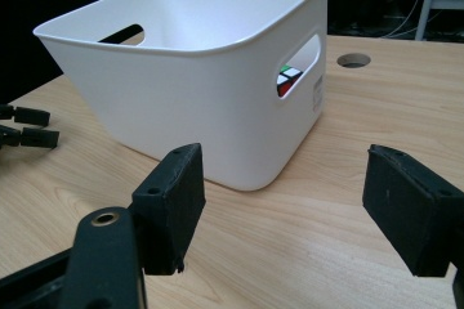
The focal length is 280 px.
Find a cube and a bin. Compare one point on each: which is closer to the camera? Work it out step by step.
Cube: at (288, 77), depth ≈ 29.4 cm
Bin: at (201, 104), depth ≈ 20.1 cm
Comparison: 20.1 < 29.4
Answer: bin
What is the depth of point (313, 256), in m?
0.218
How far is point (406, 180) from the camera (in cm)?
7.7
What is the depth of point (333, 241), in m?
0.224
